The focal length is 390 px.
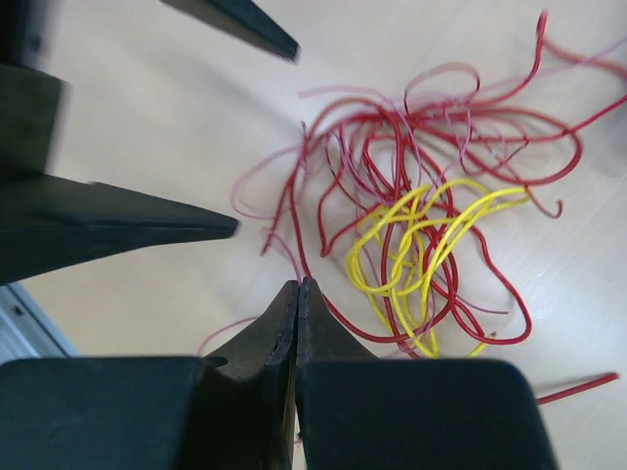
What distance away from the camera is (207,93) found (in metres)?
0.299

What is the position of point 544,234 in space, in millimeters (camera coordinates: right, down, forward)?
(135, -2, 226)

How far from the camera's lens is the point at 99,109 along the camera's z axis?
32.8 centimetres

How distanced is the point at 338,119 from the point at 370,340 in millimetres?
149

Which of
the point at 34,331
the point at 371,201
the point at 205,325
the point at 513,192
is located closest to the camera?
the point at 513,192

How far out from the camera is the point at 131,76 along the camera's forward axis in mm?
320

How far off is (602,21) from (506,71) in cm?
5.7

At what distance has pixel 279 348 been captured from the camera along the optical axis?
0.082 m

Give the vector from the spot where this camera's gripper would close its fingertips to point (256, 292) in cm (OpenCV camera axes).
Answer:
(-3.7, 1.9, 12.6)

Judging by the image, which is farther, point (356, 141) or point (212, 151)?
point (212, 151)

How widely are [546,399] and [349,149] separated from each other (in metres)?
0.192

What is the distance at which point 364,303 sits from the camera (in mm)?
253

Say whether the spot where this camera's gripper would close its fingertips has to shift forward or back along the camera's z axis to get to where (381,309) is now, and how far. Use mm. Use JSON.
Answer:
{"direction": "forward", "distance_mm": 100}

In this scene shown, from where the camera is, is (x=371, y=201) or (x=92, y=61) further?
(x=92, y=61)

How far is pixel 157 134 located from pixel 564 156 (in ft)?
0.946

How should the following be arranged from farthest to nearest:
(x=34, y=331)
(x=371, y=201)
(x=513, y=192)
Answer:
(x=34, y=331) → (x=371, y=201) → (x=513, y=192)

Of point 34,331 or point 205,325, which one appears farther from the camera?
point 34,331

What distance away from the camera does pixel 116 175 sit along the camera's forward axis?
0.317m

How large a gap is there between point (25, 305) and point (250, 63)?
28.1cm

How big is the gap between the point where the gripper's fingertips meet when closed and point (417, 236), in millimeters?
113

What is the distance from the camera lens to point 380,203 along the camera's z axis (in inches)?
9.95

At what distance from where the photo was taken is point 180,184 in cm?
29.9

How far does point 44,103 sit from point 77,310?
0.764 feet

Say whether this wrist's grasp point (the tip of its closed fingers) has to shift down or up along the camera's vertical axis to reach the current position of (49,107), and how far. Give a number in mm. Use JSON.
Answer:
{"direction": "up", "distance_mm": 67}

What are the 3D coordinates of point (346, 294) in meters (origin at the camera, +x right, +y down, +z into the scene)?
(0.021, 0.037, 0.257)

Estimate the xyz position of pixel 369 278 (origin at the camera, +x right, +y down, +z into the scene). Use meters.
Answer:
(0.036, 0.027, 0.253)

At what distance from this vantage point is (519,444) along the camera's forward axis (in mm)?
29
